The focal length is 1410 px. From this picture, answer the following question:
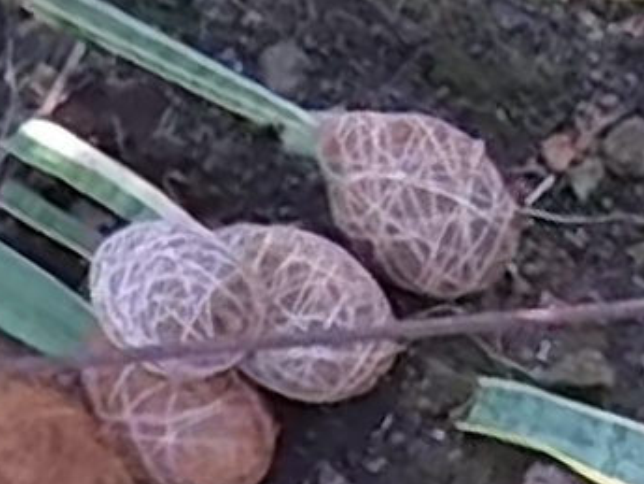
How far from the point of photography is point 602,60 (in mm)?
813

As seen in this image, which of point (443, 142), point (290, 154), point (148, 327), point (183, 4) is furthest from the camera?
point (183, 4)

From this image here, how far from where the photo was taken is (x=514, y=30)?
2.746ft

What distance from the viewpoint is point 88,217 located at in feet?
2.50

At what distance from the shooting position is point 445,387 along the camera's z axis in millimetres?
703

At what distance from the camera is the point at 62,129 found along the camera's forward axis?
2.663ft

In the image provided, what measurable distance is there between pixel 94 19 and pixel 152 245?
192 millimetres

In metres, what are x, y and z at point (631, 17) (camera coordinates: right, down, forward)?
(0.183, -0.133, 0.830)

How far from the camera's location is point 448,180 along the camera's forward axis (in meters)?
0.69

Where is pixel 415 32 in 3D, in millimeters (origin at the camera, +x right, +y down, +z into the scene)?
(56, -124, 841)

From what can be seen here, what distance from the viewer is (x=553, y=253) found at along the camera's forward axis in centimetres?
74.9

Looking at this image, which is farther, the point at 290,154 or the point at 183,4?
the point at 183,4

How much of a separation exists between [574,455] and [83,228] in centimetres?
28.3

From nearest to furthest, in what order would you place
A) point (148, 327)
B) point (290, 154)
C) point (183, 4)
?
point (148, 327) → point (290, 154) → point (183, 4)

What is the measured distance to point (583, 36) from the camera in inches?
32.66

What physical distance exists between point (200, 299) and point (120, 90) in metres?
0.27

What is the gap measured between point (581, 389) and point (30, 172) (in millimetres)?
329

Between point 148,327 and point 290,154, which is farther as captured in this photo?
point 290,154

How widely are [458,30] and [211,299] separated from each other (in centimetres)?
30.1

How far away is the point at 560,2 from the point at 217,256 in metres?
0.33

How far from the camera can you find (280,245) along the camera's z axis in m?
0.69

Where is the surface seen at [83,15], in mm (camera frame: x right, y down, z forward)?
(-127, -121, 777)
